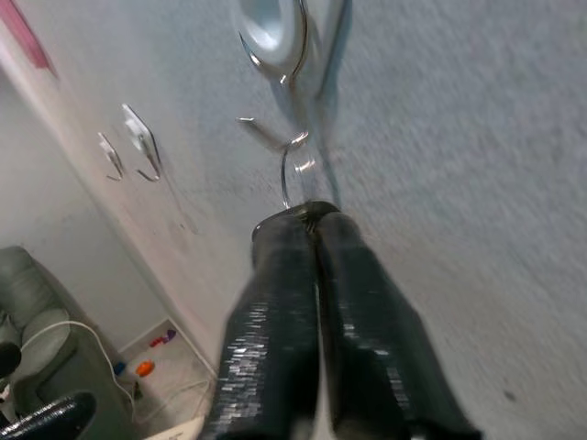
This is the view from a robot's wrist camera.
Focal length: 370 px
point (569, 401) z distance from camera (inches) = 4
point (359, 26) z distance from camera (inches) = 4
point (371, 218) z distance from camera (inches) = 5
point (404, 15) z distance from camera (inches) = 3
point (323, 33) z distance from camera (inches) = 4
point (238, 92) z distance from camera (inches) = 6
